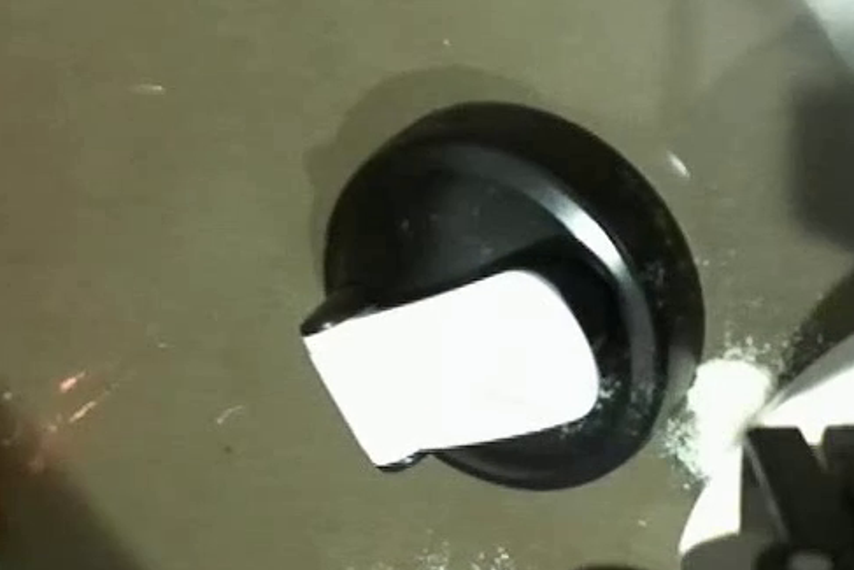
The round black plastic lid measures 9cm across.
